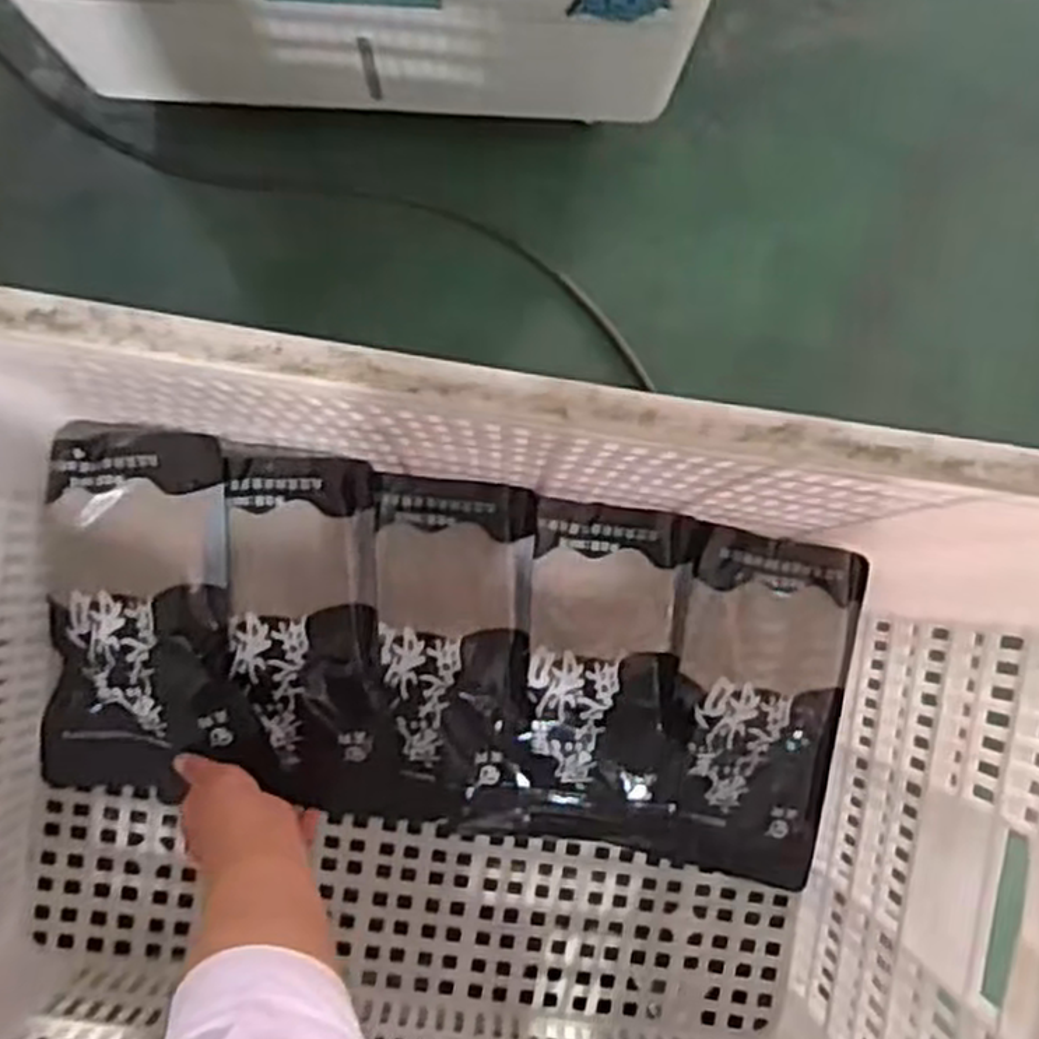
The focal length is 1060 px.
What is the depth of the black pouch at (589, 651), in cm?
75.6
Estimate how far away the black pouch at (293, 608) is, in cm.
72.9
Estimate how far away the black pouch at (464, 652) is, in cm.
74.4
